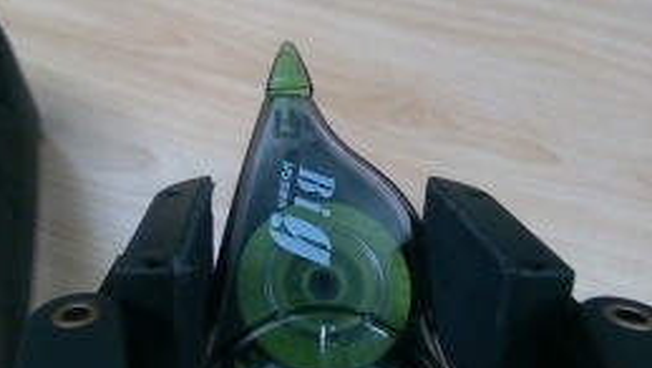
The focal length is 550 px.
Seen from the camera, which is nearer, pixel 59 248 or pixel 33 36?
pixel 59 248

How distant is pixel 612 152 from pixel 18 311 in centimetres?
22.3

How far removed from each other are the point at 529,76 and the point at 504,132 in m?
0.03

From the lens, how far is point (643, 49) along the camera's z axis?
0.26 m

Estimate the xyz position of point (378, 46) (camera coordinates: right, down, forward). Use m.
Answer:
(0.023, -0.061, 0.250)

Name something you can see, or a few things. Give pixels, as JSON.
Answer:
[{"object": "correction tape roller", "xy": [315, 326]}]

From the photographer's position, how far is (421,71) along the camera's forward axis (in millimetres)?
243

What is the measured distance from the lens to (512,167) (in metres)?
0.22

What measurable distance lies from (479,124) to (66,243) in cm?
16.5

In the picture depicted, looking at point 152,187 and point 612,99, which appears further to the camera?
point 612,99

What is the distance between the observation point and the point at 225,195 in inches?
7.94

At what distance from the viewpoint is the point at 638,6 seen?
10.80 inches

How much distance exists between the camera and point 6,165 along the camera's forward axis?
15.8cm

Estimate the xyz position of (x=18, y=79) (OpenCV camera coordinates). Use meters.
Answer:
(-0.102, -0.035, 0.171)

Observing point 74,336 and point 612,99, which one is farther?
point 612,99

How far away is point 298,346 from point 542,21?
23.5 centimetres

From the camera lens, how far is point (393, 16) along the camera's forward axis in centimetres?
26.1

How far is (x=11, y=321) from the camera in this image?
157mm
